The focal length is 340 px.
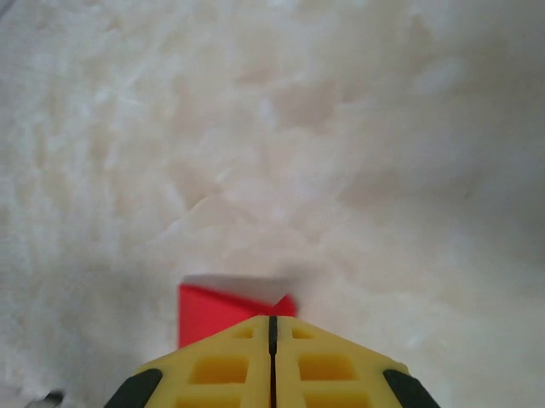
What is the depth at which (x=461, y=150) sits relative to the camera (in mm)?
117

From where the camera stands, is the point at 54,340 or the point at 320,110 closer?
the point at 320,110

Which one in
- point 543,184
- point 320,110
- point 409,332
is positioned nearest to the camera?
point 543,184

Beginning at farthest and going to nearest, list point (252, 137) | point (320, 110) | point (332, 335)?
point (252, 137)
point (320, 110)
point (332, 335)

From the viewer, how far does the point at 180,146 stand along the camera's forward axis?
0.212 m

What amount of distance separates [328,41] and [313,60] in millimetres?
10

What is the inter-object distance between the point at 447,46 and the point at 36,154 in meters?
0.410

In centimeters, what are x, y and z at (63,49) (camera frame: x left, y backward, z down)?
(20.6, -32.5, -15.5)

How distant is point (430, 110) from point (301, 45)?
0.229 feet

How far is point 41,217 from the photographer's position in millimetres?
356

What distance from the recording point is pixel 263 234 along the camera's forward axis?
6.74 inches

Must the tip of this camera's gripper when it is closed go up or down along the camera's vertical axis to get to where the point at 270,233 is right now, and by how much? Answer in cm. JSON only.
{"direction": "up", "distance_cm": 2.2}

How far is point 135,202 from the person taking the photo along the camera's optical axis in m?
0.243

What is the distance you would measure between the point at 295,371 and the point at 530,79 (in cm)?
11.4

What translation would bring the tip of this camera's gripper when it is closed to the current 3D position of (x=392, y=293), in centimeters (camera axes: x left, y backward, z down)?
(-4.7, -3.8, -0.1)

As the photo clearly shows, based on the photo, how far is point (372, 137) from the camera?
0.137 metres

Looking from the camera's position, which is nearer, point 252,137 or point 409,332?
point 409,332

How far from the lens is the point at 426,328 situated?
0.124m

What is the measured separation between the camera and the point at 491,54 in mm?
112

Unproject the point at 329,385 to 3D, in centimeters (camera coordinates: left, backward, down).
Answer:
(-1.0, -5.9, 3.2)

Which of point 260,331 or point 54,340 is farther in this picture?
point 54,340

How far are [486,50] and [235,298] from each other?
0.154 meters

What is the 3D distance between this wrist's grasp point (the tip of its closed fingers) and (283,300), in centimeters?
6.7

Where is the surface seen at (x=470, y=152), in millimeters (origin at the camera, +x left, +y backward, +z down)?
(-69, -116, -19)

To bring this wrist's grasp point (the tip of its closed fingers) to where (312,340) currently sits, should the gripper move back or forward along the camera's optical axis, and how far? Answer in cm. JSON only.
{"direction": "back", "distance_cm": 1.8}

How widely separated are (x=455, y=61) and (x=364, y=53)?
3.6 centimetres

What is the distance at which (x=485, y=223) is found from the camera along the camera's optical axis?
0.113m
